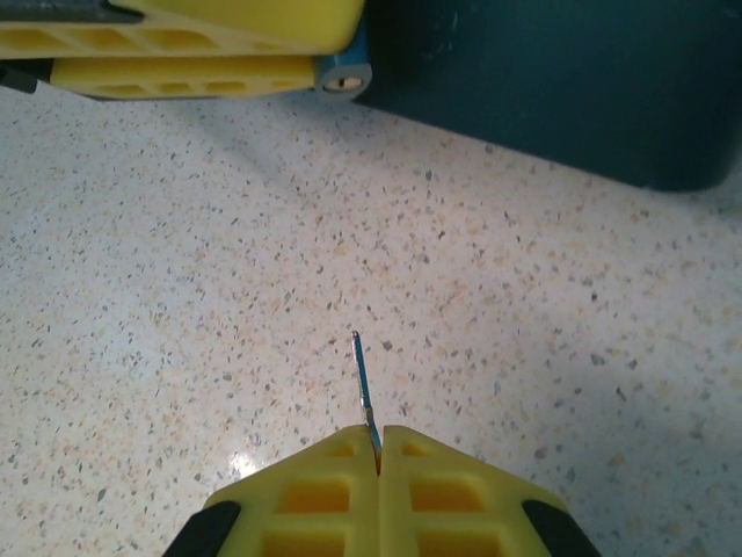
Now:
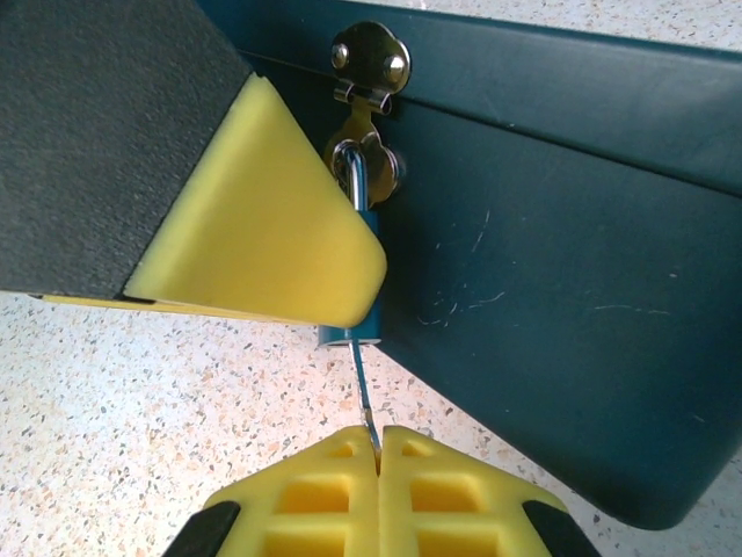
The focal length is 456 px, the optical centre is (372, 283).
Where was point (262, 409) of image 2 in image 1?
[258, 273]
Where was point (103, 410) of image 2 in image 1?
[105, 308]
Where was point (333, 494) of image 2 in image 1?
moved
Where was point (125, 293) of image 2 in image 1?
moved
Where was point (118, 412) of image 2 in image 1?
[120, 307]
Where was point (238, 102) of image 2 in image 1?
out of view
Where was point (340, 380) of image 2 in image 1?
[330, 230]
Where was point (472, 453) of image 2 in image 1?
[468, 266]
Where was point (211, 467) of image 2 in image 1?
[218, 333]
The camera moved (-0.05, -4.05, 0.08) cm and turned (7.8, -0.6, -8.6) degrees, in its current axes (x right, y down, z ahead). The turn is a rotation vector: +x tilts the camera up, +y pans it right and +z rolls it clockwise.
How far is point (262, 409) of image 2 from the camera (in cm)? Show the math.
Same point in image 1: (258, 273)
Lens distortion: small
With the camera's turn undone = (258, 273) rotated by (-7.8, 0.6, 8.6) degrees = (261, 318)
Shift in y = 318 − 409 = -91 px
Pixels from centre = 318 − 283 = 35 px
Depth = (focal length × move down − pixels from centre × move ahead) / shift = (456 × (-4.05) − 35 × 0.08) / (-91) = (-1846.8 − 2.8) / (-91) = -1849.6 / (-91) = 20.3 cm
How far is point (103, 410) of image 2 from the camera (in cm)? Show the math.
Same point in image 1: (105, 308)
Lens distortion: small
With the camera's turn undone = (105, 308) rotated by (-7.8, 0.6, 8.6) degrees = (103, 330)
Shift in y = 330 − 410 = -80 px
Pixels from centre = 330 − 283 = 47 px
Depth = (focal length × move down − pixels from centre × move ahead) / shift = (456 × (-4.05) − 47 × 0.08) / (-80) = (-1846.8 − 3.76) / (-80) = -1850.56 / (-80) = 23.1 cm
